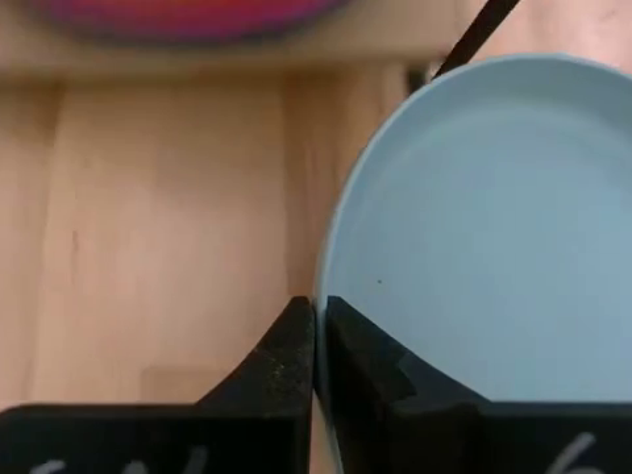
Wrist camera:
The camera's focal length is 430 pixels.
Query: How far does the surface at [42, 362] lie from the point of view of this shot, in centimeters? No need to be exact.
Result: 17
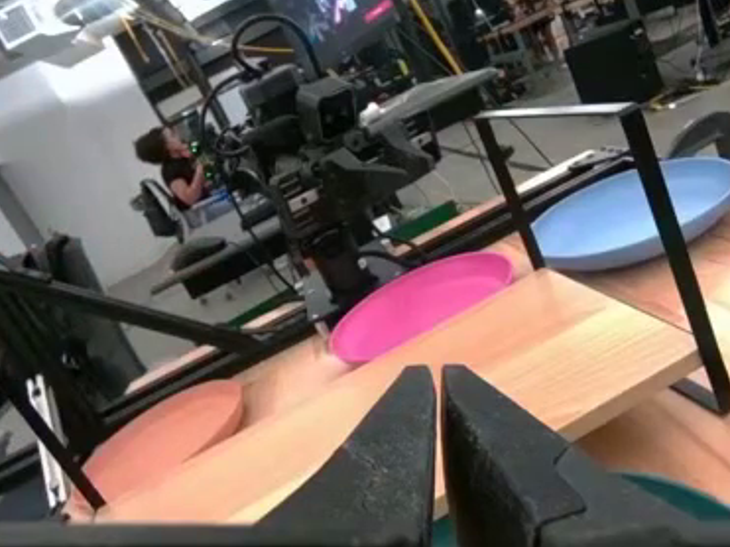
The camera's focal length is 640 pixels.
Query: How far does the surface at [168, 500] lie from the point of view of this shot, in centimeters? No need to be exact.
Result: 44
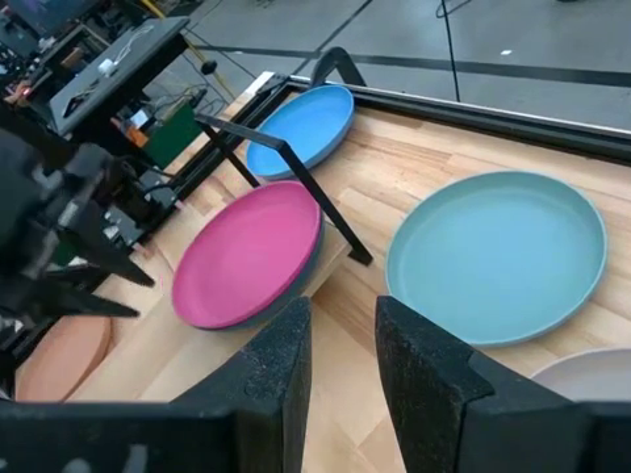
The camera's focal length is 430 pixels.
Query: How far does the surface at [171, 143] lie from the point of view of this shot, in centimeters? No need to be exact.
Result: 169
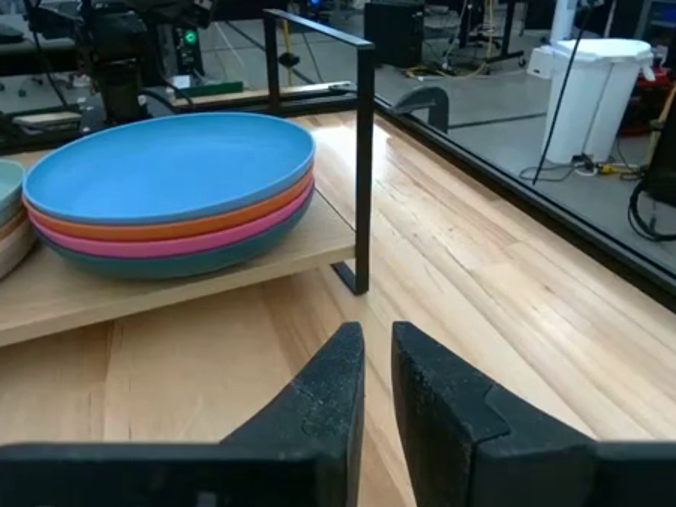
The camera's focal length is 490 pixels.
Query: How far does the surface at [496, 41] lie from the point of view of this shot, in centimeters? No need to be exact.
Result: 429
